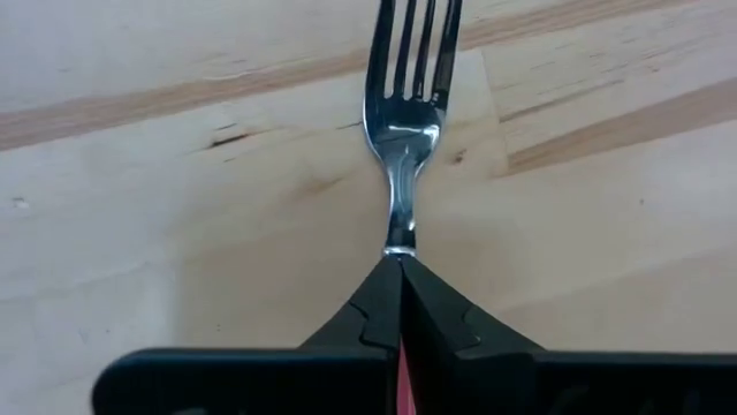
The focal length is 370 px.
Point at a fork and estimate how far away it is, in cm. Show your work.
Position in the image: (403, 120)
Edges: (364, 119), (441, 130)
Apparent size = √((441 − 364)² + (130 − 119)²) = 78 px
Actual size ≈ 2.3 cm
Depth = focal length × actual size / apparent size = 370 × 2.3 / 78 = 10.9 cm
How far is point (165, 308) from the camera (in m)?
0.108
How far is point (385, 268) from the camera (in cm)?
9.6
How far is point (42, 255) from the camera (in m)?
0.105
